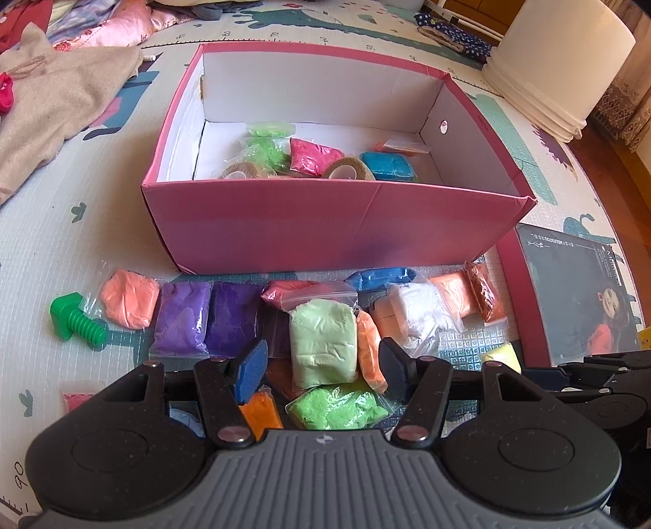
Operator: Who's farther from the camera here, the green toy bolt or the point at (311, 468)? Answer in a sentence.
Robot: The farther one is the green toy bolt.
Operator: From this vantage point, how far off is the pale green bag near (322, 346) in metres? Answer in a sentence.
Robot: I'd estimate 0.19 metres.
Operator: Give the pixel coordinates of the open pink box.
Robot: (334, 228)
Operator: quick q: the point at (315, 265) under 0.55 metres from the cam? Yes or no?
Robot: yes
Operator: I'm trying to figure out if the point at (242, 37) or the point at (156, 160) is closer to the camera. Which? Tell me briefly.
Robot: the point at (156, 160)
